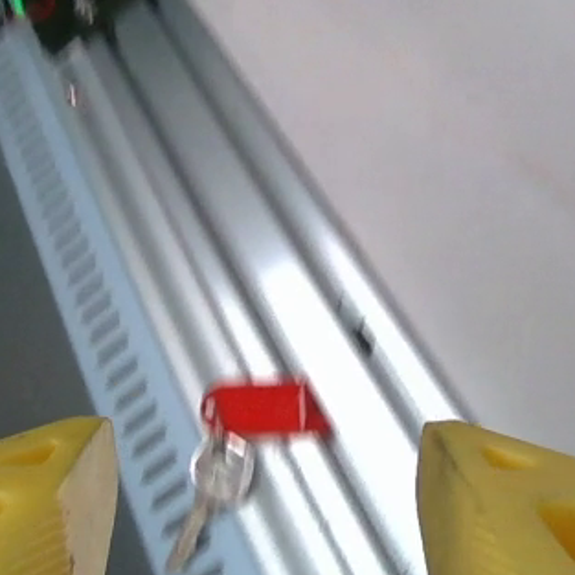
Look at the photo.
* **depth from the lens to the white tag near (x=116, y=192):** Not in this picture
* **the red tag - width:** 2.0 centimeters
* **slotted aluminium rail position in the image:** (x=206, y=214)
